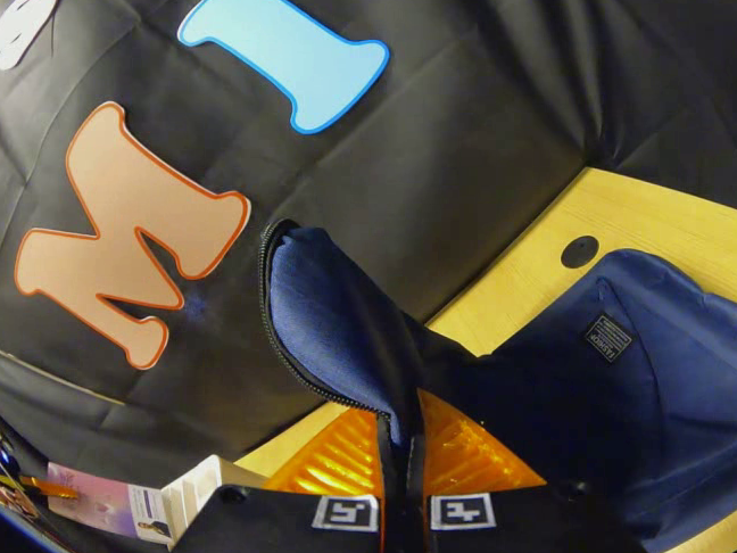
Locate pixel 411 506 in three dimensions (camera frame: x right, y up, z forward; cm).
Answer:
(0.9, -6.7, 7.5)

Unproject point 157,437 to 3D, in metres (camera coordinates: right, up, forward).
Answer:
(-0.488, -0.427, 0.656)

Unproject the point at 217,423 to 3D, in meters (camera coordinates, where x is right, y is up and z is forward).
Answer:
(-0.319, -0.355, 0.663)

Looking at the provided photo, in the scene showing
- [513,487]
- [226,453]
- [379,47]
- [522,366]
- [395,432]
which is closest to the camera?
[513,487]

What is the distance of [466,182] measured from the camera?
0.498 metres

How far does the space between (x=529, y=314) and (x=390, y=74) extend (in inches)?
15.98

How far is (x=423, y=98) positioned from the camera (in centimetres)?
43.1

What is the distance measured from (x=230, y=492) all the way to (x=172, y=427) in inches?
30.21

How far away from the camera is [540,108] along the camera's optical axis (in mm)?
454

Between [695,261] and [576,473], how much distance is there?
0.890 ft

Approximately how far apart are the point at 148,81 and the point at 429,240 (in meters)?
0.499

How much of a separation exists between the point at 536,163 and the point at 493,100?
0.446ft

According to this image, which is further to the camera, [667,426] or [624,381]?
[624,381]

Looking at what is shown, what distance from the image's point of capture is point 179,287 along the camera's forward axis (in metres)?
0.489

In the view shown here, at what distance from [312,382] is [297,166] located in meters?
0.395

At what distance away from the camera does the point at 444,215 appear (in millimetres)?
518

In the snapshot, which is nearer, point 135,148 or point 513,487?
point 513,487

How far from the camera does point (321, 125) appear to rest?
0.436 m

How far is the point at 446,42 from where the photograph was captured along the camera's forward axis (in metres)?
0.394

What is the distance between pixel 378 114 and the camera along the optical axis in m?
0.437

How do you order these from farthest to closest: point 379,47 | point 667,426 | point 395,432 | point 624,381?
point 379,47 > point 624,381 > point 667,426 > point 395,432

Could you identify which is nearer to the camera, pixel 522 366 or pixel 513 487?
pixel 513 487

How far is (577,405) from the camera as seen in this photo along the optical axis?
0.251m
